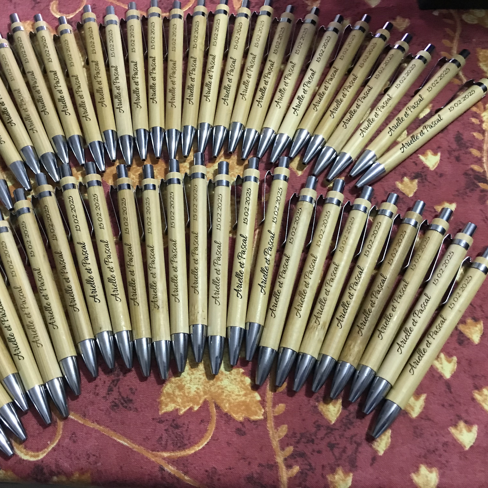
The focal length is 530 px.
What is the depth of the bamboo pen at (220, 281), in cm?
32.9
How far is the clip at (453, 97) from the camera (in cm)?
37.1
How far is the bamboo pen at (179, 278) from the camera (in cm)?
33.0
